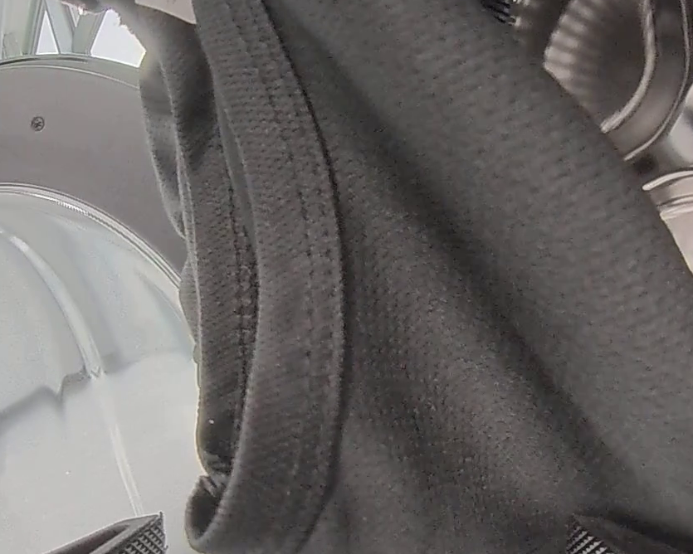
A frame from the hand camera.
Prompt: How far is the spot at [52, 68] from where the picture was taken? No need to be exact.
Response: 20 cm.

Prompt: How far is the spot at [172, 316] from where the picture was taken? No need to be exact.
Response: 23 cm.

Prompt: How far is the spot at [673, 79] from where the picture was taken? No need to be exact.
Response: 30 cm.

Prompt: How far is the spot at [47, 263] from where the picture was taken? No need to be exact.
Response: 23 cm.

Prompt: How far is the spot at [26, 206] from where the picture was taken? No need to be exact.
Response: 21 cm.

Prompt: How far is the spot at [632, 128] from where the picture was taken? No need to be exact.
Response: 35 cm.

